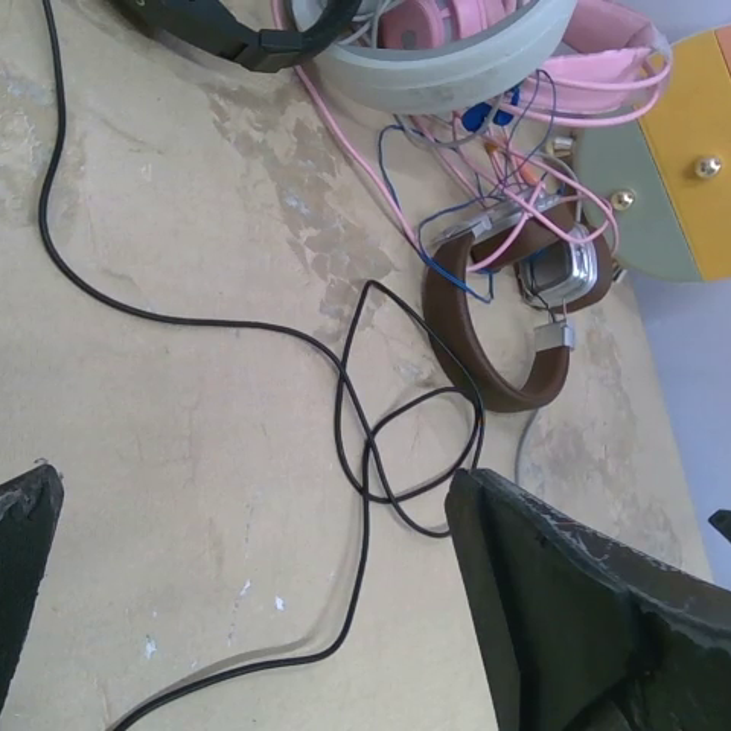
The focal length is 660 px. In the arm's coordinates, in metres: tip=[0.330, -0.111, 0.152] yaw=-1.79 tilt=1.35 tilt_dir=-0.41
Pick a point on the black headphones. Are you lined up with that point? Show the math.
Black headphones: pixel (262, 49)
Going straight down, the gripper lands at: (34, 559)
Gap right in the image ≈ 0.051 m
Gap up in the image ≈ 0.262 m
Image right, in the arm's axes = (cos(yaw), sin(yaw)) = (cos(-1.79), sin(-1.79)) = (-0.217, -0.976)
Image up, in the arm's axes = (-sin(yaw), cos(yaw)) = (0.976, -0.217)
Move = gap right × image right + gap up × image up = 0.051 × (-0.217, -0.976) + 0.262 × (0.976, -0.217) = (0.245, -0.107) m
New position = tip + move = (0.330, -0.111) + (0.245, -0.107) = (0.575, -0.218) m
Distance to move = √(0.245² + (-0.107)²) = 0.267 m
Lined up (within 0.02 m)? 0.267 ≥ 0.02, so no
